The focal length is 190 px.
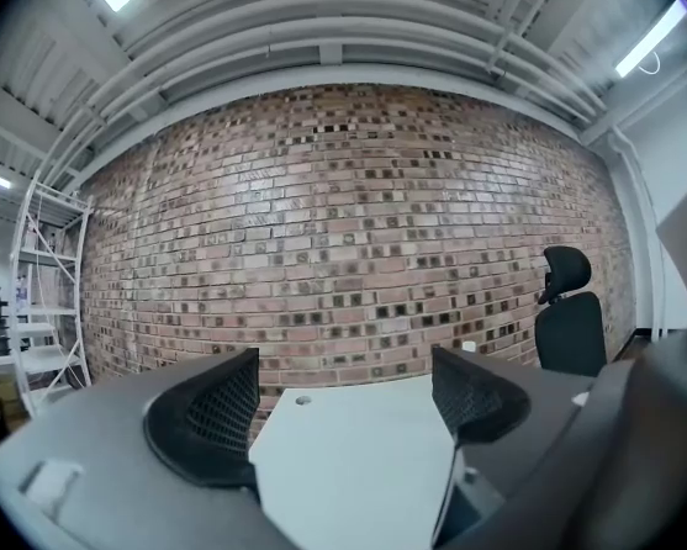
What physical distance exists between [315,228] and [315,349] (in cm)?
47.1

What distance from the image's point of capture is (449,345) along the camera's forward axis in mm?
680

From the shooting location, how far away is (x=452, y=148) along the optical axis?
29.56 inches

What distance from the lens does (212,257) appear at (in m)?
0.71

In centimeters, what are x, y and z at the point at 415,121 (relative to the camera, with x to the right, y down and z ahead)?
(37.8, -80.9, 76.3)

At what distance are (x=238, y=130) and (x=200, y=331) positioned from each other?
103.2 cm

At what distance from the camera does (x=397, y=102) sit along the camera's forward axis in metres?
0.77

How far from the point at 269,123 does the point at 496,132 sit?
1353 millimetres

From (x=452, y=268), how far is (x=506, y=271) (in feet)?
1.01

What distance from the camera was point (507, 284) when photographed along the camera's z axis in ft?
2.29

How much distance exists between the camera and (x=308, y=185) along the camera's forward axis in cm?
73.3

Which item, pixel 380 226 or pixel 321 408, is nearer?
pixel 321 408

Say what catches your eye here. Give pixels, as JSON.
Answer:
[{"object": "white table", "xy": [345, 472]}]

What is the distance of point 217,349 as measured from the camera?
67.9 centimetres

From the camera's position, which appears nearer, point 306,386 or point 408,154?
point 306,386

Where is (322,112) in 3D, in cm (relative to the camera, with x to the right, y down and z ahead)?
(-11.2, -84.1, 76.6)

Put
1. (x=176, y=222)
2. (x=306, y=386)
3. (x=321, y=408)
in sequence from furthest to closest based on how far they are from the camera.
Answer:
(x=176, y=222) > (x=306, y=386) > (x=321, y=408)

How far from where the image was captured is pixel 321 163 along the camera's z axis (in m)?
0.74
